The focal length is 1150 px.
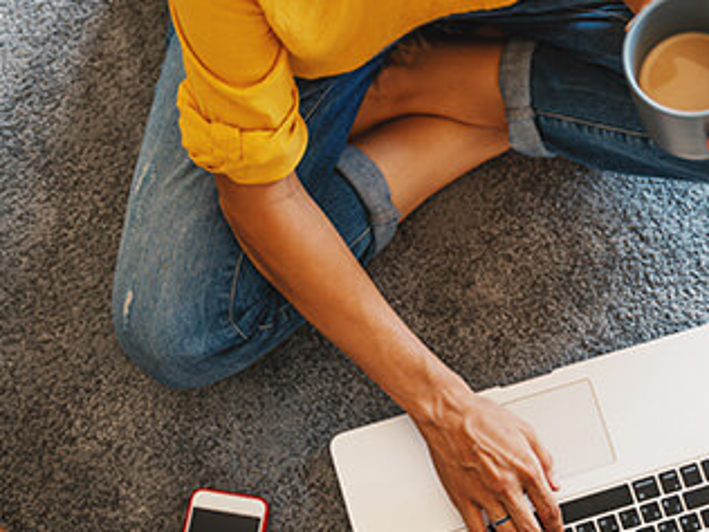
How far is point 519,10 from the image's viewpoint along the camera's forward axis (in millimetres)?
1069

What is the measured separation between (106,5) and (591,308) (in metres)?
0.63

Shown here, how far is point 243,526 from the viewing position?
1178 millimetres

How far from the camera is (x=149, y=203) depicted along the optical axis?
43.3 inches

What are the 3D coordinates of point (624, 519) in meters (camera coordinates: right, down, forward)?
(0.25, 0.24, 1.07)

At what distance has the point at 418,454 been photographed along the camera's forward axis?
112 cm

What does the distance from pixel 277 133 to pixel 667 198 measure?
1.65ft

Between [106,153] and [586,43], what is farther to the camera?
[106,153]

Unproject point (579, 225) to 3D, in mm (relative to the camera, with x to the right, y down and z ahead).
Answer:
(241, -43, 1213)

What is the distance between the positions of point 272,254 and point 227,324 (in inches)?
5.5

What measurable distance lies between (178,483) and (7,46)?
513 mm

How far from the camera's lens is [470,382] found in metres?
1.20

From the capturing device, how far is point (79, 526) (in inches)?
47.6

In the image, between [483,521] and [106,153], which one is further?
[106,153]

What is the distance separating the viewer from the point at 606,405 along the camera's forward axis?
1097 millimetres

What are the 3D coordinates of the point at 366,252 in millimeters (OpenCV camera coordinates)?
(13, -14, 1150)

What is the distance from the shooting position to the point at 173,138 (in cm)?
109

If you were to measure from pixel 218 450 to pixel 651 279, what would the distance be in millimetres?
484

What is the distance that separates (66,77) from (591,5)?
0.58 metres

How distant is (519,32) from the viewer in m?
1.11
